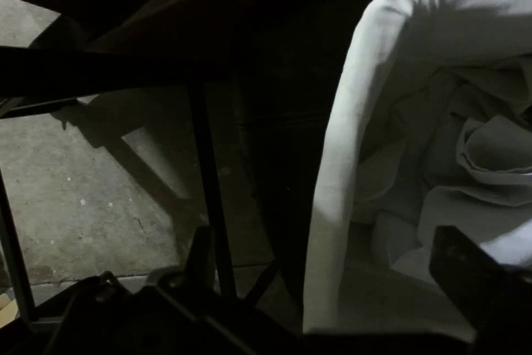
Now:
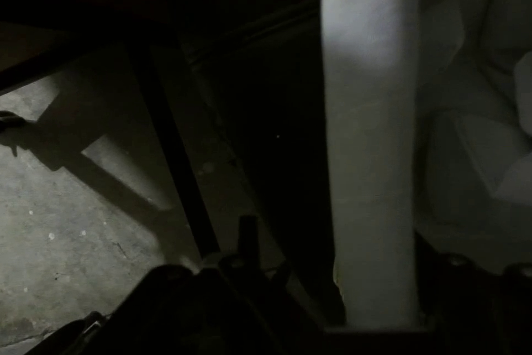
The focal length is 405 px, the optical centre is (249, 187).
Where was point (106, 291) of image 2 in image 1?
[120, 256]
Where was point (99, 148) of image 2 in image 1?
[137, 137]
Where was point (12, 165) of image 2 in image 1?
[60, 136]
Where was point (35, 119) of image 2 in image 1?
[86, 102]
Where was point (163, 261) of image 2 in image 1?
[173, 240]
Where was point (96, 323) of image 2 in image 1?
[108, 281]
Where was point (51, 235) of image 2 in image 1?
[83, 201]
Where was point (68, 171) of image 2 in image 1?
[107, 150]
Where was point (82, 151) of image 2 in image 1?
[122, 137]
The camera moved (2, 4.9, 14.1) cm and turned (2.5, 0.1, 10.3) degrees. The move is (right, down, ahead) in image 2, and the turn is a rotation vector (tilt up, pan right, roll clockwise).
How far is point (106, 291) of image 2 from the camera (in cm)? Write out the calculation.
Match in image 1: (120, 256)
Lens distortion: small
Without the rotation = (120, 256) rotated by (-2.5, -0.1, -10.3) degrees = (134, 297)
Disparity in x = 134 - 106 = 28 px
Pixels from centre = 134 - 249 = -115 px
Depth = (focal length × move right - pixels from centre × move ahead) / disparity = (405 × 2 - (-115) × 14.1) / 28 = (810 - (-1621.5)) / 28 = 2431.5 / 28 = 86.8 cm
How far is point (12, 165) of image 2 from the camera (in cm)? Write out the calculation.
Match in image 1: (60, 136)
Lens distortion: small
Without the rotation = (60, 136) rotated by (-2.5, -0.1, -10.3) degrees = (55, 188)
Disparity in x = 55 - 12 = 43 px
Pixels from centre = 55 - 249 = -194 px
Depth = (focal length × move right - pixels from centre × move ahead) / disparity = (405 × 2 - (-194) × 14.1) / 43 = (810 - (-2735.4)) / 43 = 3545.4 / 43 = 82.5 cm
